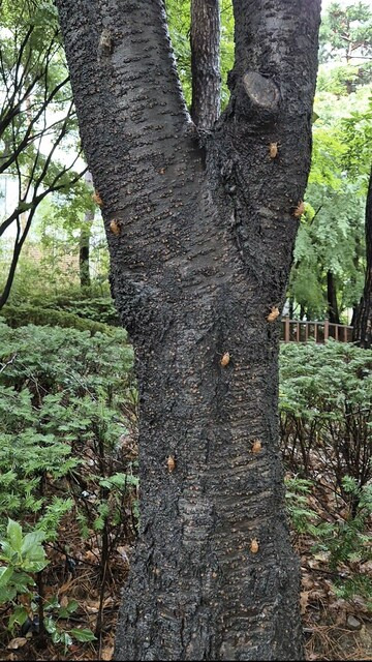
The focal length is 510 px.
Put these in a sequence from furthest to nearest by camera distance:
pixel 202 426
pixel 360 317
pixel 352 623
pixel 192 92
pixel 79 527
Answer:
1. pixel 360 317
2. pixel 192 92
3. pixel 79 527
4. pixel 352 623
5. pixel 202 426

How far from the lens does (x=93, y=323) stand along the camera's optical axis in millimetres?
7770

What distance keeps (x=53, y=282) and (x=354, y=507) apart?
12396mm

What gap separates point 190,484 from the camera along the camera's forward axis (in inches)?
54.1

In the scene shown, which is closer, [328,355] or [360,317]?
[328,355]

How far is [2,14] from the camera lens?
7.25 m

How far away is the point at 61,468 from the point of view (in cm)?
186

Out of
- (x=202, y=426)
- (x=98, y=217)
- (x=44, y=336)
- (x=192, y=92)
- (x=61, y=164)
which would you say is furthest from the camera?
(x=98, y=217)

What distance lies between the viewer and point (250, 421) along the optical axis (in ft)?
4.61

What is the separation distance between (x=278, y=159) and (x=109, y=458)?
5.43 feet

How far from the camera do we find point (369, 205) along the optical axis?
601 cm

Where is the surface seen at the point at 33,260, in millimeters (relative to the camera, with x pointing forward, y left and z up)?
(15406, 4576, 2125)

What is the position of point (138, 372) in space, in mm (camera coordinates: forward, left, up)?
(1500, 137, -122)

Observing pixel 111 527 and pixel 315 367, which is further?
pixel 315 367

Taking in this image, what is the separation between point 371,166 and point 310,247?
7.05 m

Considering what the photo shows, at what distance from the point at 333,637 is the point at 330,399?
1.47 meters

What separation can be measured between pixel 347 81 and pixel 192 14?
41.0 feet

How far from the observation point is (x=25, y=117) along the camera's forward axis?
29.1 ft

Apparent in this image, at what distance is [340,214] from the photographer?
13922 mm

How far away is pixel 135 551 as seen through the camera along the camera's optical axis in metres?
1.46

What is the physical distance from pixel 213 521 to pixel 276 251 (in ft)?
2.51

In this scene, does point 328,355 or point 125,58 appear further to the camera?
point 328,355

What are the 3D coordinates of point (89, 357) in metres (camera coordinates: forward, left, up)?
(3.58, 0.67, -0.18)
